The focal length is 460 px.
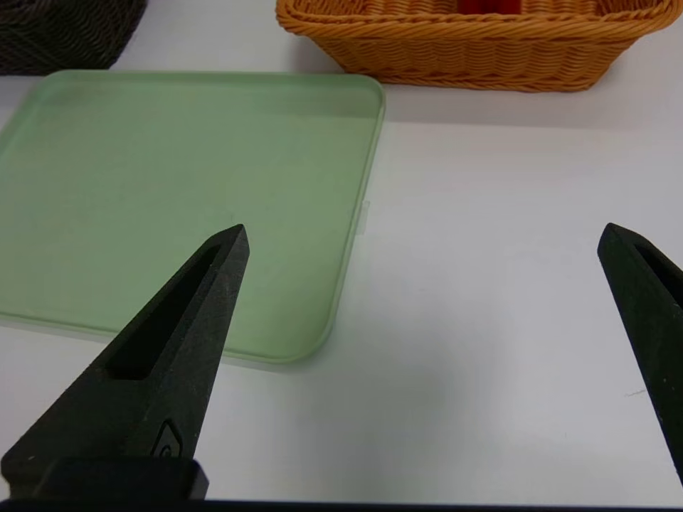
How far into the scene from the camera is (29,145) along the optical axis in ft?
1.59

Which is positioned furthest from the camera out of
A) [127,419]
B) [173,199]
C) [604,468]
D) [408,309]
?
[173,199]

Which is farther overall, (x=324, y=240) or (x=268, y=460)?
(x=324, y=240)

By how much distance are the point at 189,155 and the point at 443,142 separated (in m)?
0.23

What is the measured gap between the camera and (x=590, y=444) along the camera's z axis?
25.3cm

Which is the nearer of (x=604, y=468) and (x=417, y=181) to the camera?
(x=604, y=468)

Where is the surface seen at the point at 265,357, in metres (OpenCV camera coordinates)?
(-0.052, 0.070, 0.324)

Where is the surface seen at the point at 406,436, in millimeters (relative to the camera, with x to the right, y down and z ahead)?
(40, 111, 279)

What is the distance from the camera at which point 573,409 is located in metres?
0.26

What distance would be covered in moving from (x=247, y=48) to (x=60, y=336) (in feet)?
1.07

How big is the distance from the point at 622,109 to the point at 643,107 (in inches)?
0.64

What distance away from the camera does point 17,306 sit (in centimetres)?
39.2

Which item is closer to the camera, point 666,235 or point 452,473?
point 452,473

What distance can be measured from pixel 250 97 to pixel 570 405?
0.38 meters

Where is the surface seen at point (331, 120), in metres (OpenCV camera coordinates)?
(-0.008, -0.121, 0.415)

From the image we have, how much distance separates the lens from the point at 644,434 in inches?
9.79

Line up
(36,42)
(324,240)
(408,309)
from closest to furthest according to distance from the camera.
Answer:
(408,309), (324,240), (36,42)

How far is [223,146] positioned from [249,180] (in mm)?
52

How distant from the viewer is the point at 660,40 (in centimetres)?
38.5

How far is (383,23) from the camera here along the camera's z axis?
0.33 meters

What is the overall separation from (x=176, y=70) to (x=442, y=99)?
0.886 ft

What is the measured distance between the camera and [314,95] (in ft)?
1.43

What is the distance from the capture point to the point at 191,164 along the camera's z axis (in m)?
0.42
